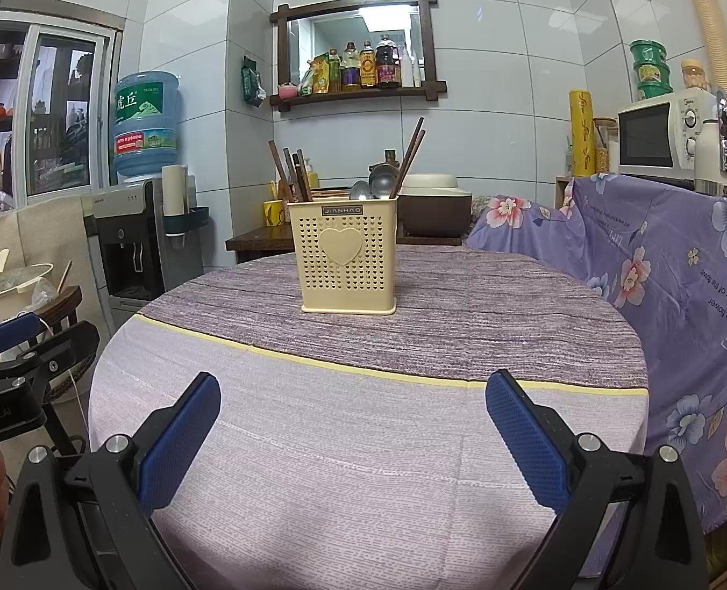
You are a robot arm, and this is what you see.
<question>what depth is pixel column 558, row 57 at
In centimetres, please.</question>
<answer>100.9</answer>
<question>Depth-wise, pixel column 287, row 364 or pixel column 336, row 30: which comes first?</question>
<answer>pixel column 287, row 364</answer>
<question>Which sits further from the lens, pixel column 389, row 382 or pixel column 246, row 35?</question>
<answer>pixel column 246, row 35</answer>
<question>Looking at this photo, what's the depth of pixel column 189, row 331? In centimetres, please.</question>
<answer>41.2</answer>
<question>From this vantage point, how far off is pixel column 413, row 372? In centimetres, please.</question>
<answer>31.8</answer>
